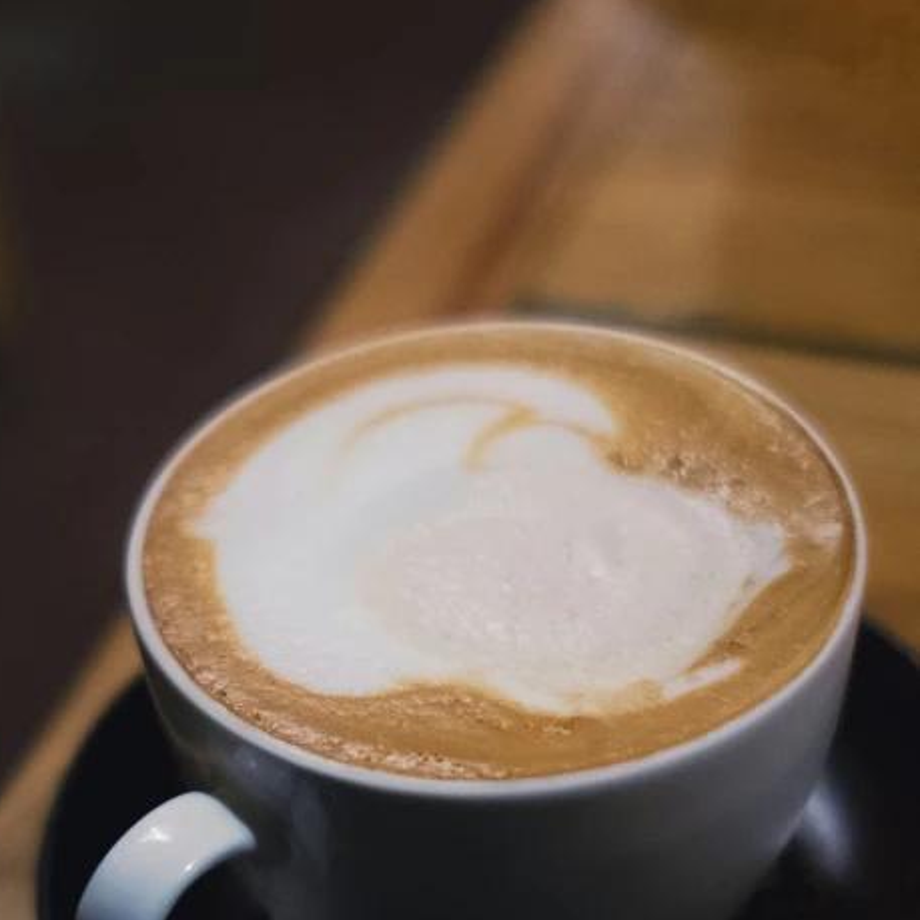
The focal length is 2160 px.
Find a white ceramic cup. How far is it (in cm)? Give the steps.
Pixel: (449, 850)
Edges: (83, 898), (804, 802)
Apparent size = √((804 − 83)² + (898 − 802)²) = 727 px
True size ≈ 10.0 cm
Depth = focal length × true size ÷ apparent size = 2160 × 10.0 ÷ 727 = 29.7 cm
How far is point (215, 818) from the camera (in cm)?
30.0
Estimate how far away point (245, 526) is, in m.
0.329
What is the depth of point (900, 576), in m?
0.398
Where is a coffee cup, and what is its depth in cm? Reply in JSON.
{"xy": [462, 820], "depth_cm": 28.2}
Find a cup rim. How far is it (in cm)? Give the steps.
Pixel: (480, 784)
Edges: (125, 592), (864, 586)
Apparent size = √((864 − 125)² + (592 − 586)²) = 739 px
True size ≈ 9.8 cm
Depth = focal length × true size ÷ apparent size = 2160 × 9.8 ÷ 739 = 28.6 cm
